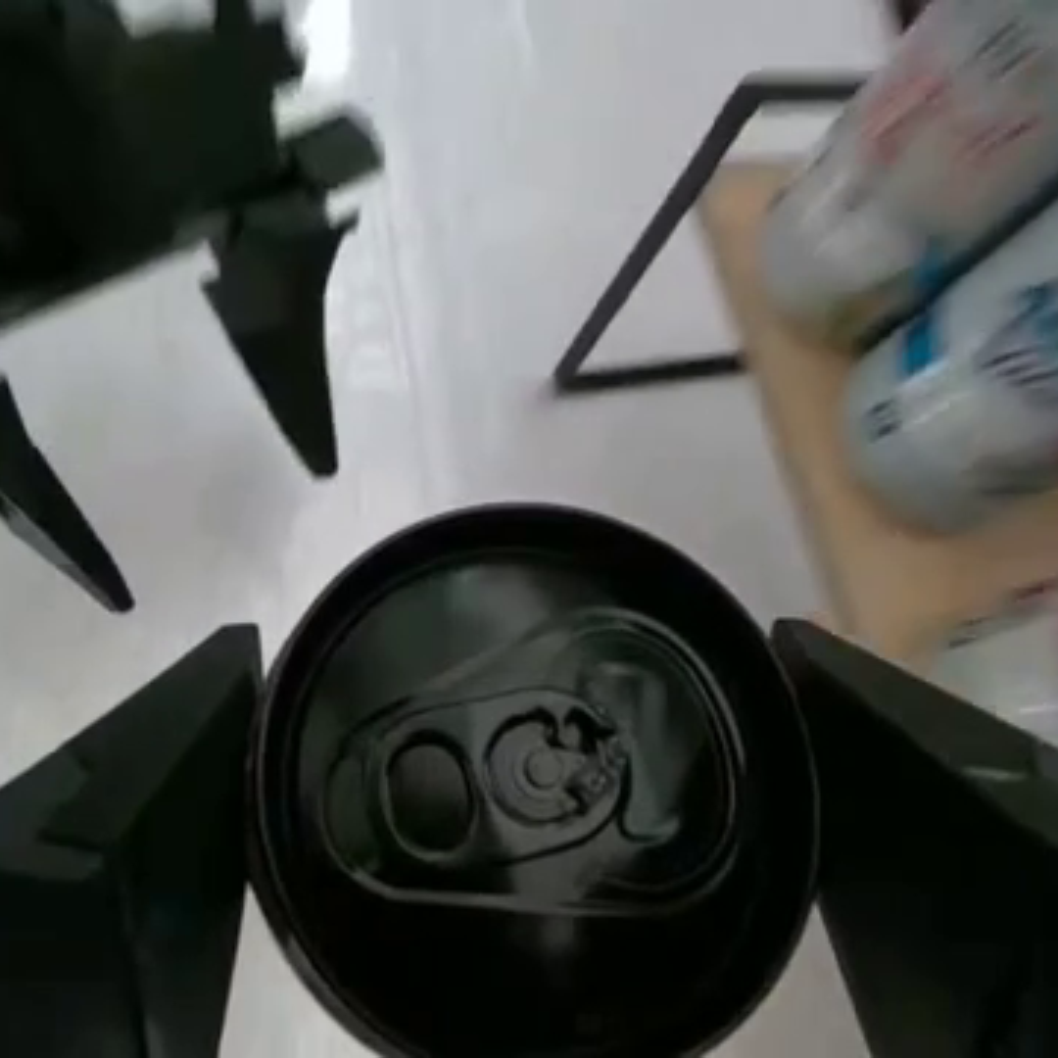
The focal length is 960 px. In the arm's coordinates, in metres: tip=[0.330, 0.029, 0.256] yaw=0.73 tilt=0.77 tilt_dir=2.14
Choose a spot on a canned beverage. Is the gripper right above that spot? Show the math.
Canned beverage: pixel (518, 771)
Where the gripper would land: (519, 691)
Gap right in the image ≈ -0.004 m
Gap up in the image ≈ -0.011 m
Image right, in the arm's axes = (cos(yaw), sin(yaw)) = (cos(0.73), sin(0.73)) = (0.745, 0.667)
Image up, in the arm's axes = (-sin(yaw), cos(yaw)) = (-0.667, 0.745)
Move = gap right × image right + gap up × image up = -0.004 × (0.745, 0.667) + (-0.011) × (-0.667, 0.745) = (0.004, -0.011) m
Target = tip + move = (0.330, 0.029) + (0.004, -0.011) = (0.334, 0.018) m
Length of the move = √(0.004² + (-0.011)²) = 0.012 m
Lined up (within 0.02 m)? 0.012 < 0.02, so yes
